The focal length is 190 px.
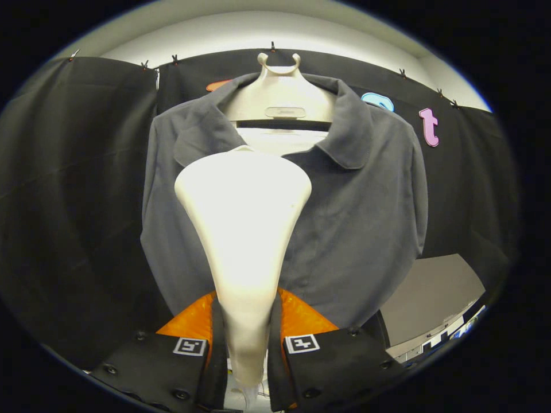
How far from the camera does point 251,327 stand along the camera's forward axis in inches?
3.95

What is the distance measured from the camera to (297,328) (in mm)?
80

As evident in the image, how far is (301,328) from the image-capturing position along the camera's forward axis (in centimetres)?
8.0

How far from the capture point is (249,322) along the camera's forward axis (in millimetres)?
100

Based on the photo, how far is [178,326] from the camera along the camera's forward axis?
2.75 inches
